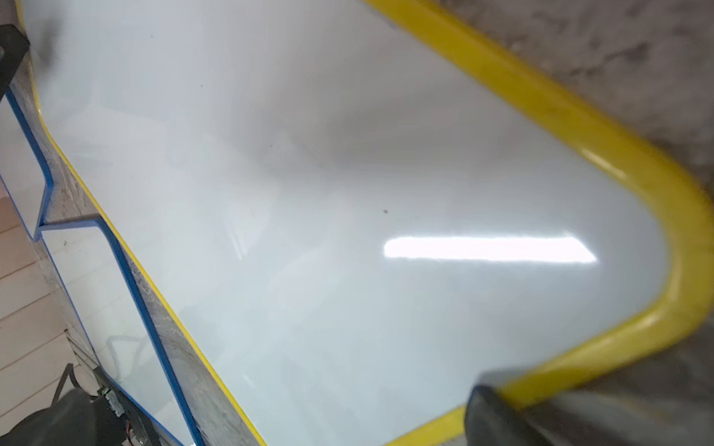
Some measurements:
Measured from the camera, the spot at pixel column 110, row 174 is 207 mm away.
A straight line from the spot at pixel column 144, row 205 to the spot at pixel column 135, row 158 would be 28 mm long.
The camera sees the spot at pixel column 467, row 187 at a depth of 91 mm.
